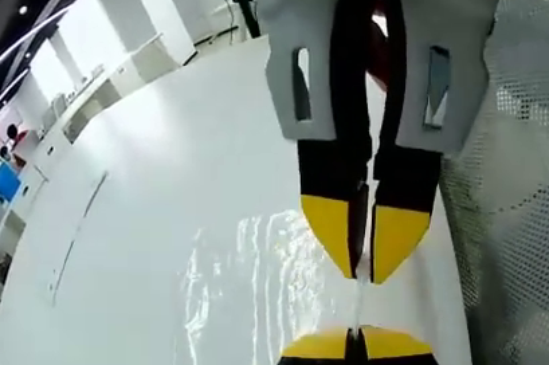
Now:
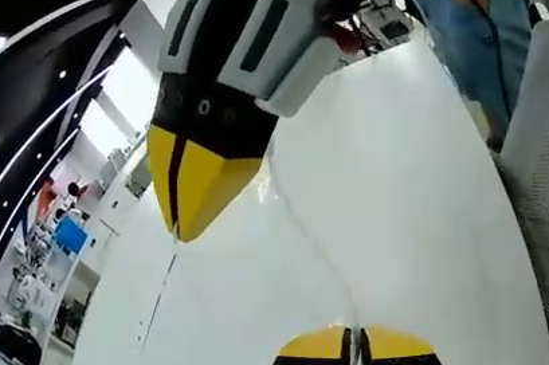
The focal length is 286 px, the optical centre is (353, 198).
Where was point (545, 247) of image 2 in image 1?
[470, 236]
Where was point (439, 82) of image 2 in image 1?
hidden
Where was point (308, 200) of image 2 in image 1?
[228, 157]
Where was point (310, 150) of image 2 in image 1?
[241, 109]
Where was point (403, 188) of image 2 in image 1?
hidden
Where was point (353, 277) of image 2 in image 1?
[260, 241]
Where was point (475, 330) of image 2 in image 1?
[385, 313]
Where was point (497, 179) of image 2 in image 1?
hidden
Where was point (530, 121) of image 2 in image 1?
hidden
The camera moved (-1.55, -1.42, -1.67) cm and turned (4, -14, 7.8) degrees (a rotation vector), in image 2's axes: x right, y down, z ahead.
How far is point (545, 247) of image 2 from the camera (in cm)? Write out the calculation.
Match in image 1: (470, 236)
Lens distortion: too large to triangulate
Depth ≈ 20.3 cm
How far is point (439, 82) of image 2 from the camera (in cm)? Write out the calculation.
Match in image 1: hidden, so can't triangulate
Depth ≈ 45.1 cm
